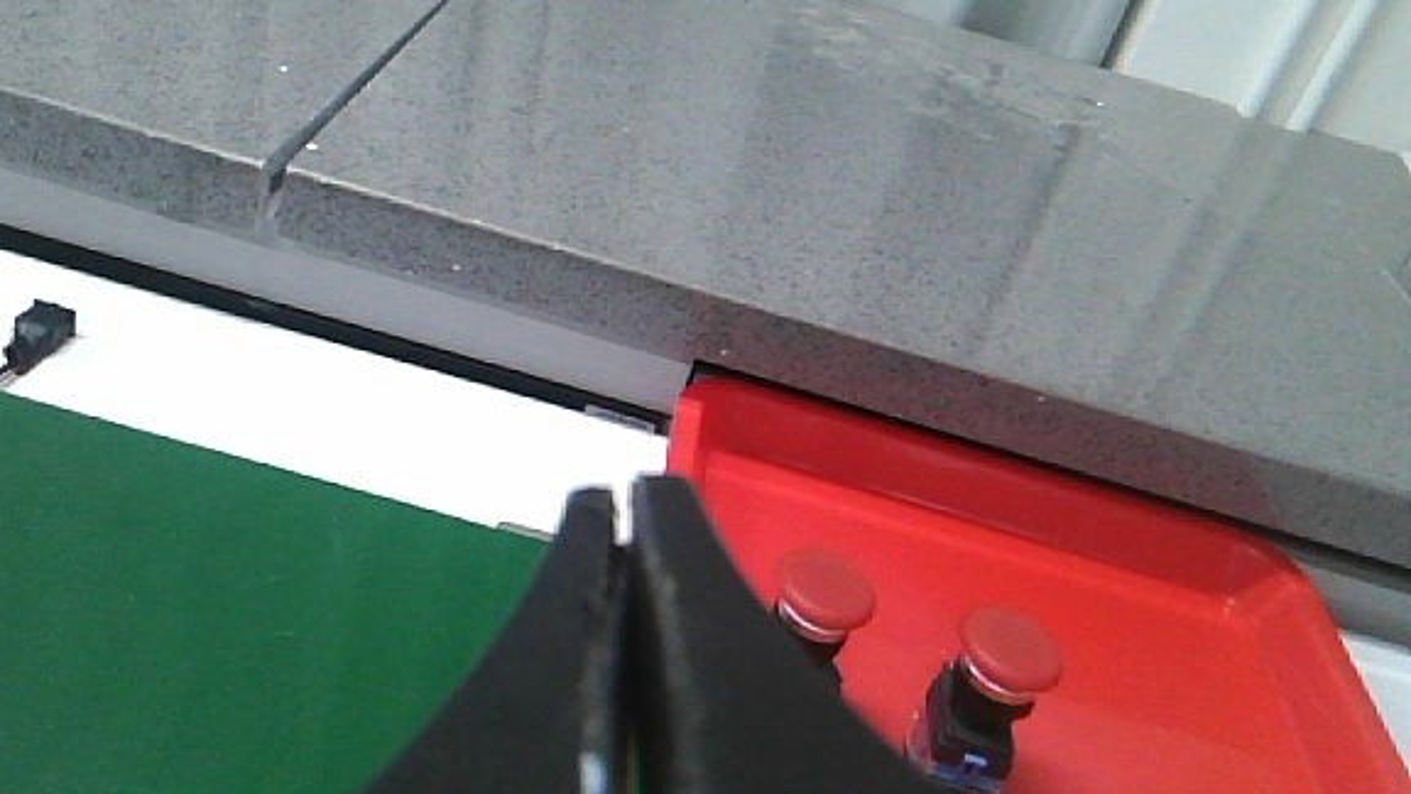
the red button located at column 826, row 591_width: 0.035 m
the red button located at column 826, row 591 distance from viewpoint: 0.435 m
